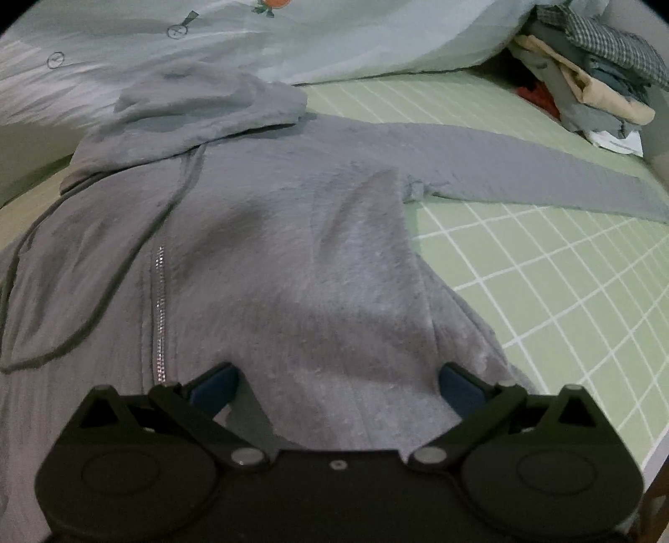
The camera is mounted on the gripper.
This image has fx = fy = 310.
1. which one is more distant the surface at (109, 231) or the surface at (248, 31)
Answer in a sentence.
The surface at (248, 31) is further away.
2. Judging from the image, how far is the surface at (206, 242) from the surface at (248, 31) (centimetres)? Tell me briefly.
Looks like 31.3 centimeters.
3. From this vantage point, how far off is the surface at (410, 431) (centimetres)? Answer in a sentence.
It's roughly 11.7 centimeters from the lens.
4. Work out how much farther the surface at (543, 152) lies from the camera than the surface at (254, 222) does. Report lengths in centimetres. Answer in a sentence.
The surface at (543, 152) is 11.6 centimeters farther back.
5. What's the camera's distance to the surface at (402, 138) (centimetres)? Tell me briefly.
Roughly 28.4 centimeters from the viewpoint.
